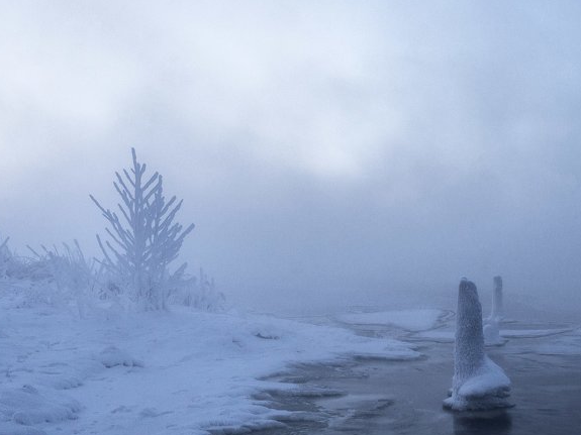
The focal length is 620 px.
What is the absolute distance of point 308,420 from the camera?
13.5 meters

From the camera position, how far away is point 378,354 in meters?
24.1

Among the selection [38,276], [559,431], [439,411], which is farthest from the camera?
[38,276]

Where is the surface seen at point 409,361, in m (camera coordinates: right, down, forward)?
(4.56, 5.49, 23.02)

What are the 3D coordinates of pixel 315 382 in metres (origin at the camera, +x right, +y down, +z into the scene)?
(0.80, 4.82, 18.09)

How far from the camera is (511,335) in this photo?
106ft

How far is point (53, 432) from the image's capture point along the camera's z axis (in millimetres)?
11236

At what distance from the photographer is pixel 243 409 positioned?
539 inches

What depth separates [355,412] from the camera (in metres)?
14.4

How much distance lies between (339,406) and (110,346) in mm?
6962

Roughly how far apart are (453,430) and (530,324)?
28.6m

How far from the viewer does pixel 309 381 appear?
18.2 meters

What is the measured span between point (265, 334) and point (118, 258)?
5892 mm

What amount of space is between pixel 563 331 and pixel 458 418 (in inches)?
899

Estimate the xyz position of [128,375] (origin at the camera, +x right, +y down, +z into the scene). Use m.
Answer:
(-4.06, 4.10, 16.58)

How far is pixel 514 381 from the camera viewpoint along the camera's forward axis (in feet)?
61.0

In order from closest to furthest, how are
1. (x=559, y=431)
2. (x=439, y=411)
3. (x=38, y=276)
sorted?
(x=559, y=431) < (x=439, y=411) < (x=38, y=276)

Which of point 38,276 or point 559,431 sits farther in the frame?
point 38,276

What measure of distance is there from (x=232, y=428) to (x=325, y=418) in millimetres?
2457

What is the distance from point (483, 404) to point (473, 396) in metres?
0.34

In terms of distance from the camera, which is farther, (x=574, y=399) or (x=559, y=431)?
(x=574, y=399)

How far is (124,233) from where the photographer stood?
76.4 ft
